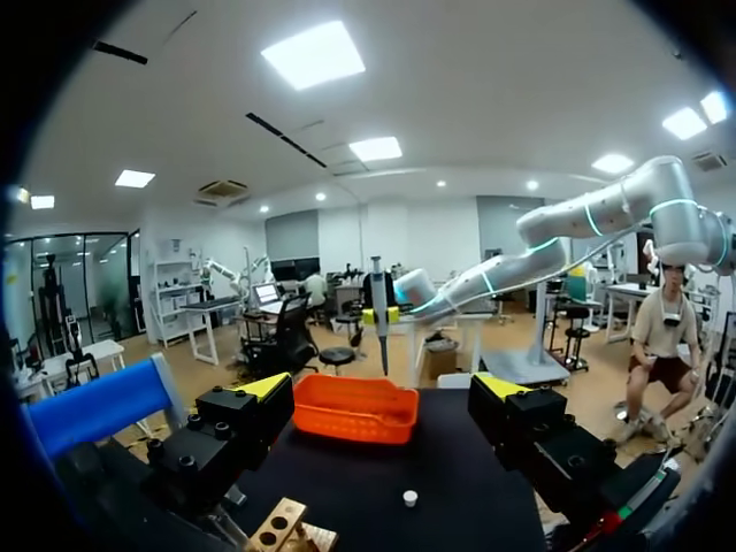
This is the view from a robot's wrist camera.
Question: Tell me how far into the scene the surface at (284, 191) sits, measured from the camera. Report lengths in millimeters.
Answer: 3894

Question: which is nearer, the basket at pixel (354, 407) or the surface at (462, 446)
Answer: surface at (462, 446)

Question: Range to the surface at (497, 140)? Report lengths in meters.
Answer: 2.469

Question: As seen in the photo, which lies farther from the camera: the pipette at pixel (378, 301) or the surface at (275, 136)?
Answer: surface at (275, 136)

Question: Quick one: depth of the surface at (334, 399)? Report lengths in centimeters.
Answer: 59.5

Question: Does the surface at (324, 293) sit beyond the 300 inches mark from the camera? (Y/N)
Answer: N.

